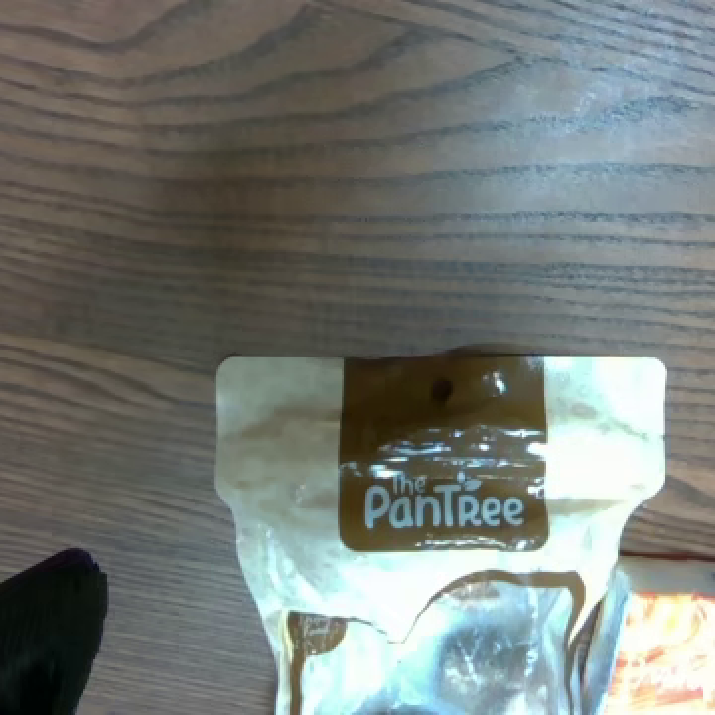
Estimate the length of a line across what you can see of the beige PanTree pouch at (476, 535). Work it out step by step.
True size ≈ 13.4 cm
Edges: (237, 535), (618, 535)
Apparent size = 618 − 237 = 381 px
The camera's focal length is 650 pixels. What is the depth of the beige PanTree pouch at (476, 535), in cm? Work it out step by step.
Depth = focal length × true size / apparent size = 650 × 13.4 / 381 = 22.9 cm
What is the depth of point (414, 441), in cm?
21.4
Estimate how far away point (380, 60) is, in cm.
19.5
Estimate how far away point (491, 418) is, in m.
0.214
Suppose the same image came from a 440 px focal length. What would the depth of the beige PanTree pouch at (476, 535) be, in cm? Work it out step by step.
Depth = focal length × true size / apparent size = 440 × 13.4 / 381 = 15.5 cm
